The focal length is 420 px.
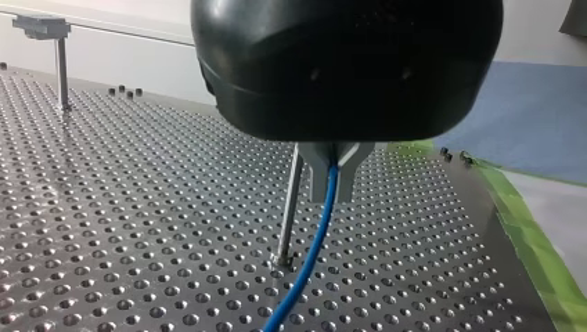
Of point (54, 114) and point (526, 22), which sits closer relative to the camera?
point (54, 114)

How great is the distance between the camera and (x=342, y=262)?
325 millimetres

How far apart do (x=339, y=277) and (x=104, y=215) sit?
0.191 metres

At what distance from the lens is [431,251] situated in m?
0.366

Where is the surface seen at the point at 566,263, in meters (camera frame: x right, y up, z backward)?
(0.247, -0.078, -0.387)

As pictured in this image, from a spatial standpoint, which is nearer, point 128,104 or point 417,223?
point 417,223

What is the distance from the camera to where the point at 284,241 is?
0.305 metres

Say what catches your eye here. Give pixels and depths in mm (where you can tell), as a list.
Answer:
- thin post (288,208): 296 mm
- blue cable (308,259)

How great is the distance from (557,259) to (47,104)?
2.049 feet

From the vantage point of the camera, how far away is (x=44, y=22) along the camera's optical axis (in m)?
0.476

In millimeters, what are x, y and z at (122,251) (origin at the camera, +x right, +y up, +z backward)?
(-124, -51, -299)

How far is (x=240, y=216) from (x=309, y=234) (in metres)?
0.063

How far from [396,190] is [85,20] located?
1.067 m

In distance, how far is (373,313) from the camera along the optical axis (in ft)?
0.902

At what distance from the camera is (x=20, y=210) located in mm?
321

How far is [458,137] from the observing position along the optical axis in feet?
2.681

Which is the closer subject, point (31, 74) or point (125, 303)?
point (125, 303)

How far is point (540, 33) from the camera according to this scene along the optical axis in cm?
115.9
